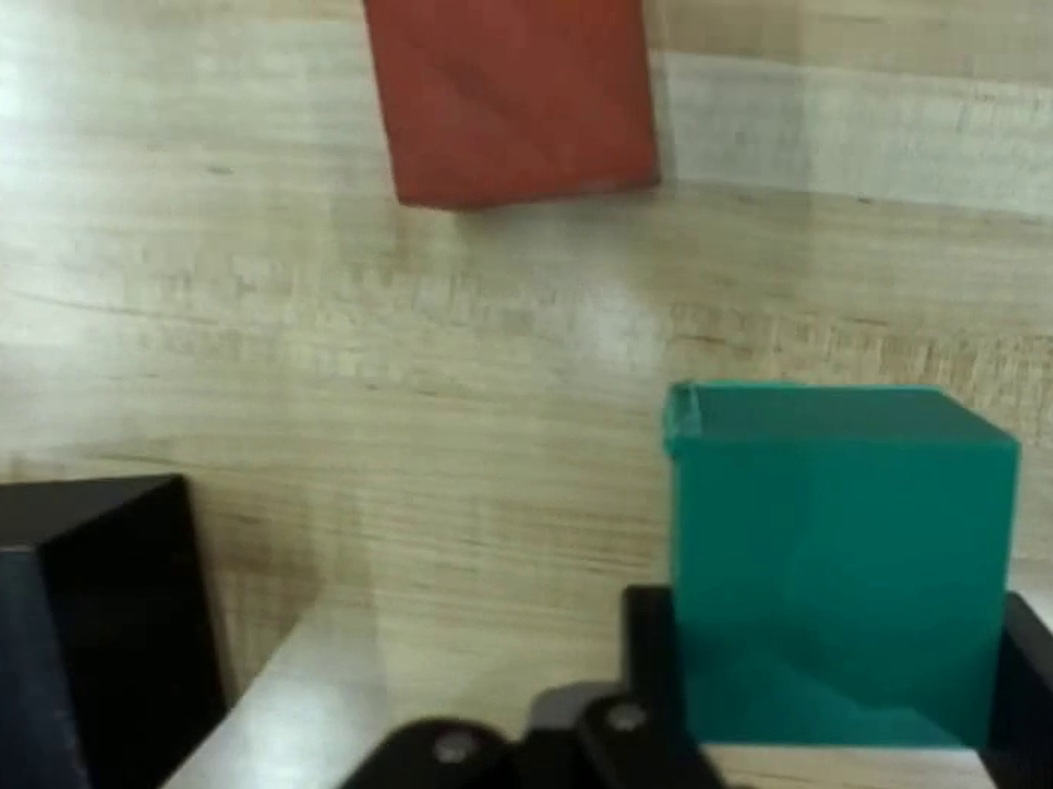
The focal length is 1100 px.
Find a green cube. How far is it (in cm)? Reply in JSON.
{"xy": [843, 579], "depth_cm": 15.1}
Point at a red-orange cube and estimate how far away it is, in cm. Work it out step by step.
Position in the image: (516, 107)
Opposite edges: (380, 109), (650, 82)
Size in the image = sqrt((650 - 380)^2 + (109 - 82)^2) = 271 px
True size ≈ 4.7 cm
Distance from the camera = focal length * true size / size in the image = 1100 * 4.7 / 271 = 19.1 cm
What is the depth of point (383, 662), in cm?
28.6
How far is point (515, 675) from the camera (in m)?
0.284
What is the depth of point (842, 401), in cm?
18.1
